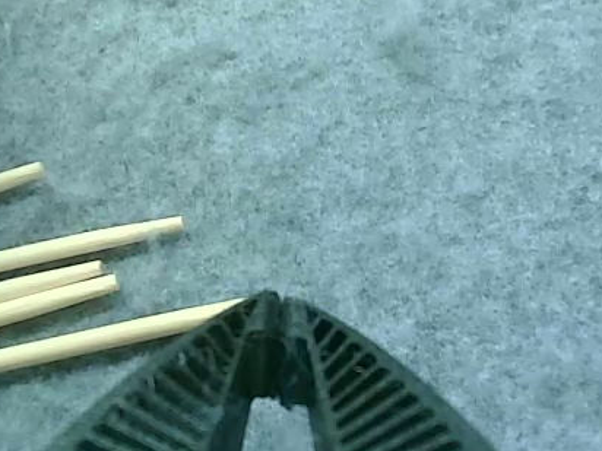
The camera is separated from point 515,405 by 15.7 centimetres.
The depth offset of point 534,351 relative to point 460,447 is 7.5 centimetres.
Measured from the camera, point 285,184 is 18.2 centimetres away.
